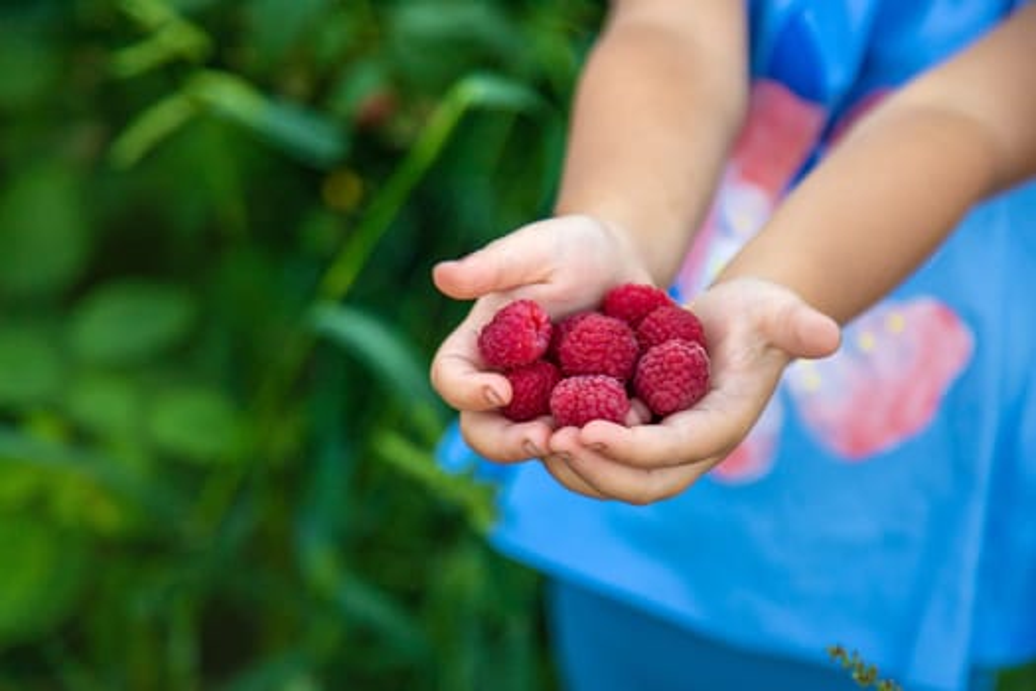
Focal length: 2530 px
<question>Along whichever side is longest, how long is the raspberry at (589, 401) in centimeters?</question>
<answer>Roughly 2.1 cm.</answer>
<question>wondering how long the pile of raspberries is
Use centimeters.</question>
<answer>Roughly 6.2 cm.</answer>
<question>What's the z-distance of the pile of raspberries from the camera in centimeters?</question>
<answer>Roughly 70.7 cm.</answer>
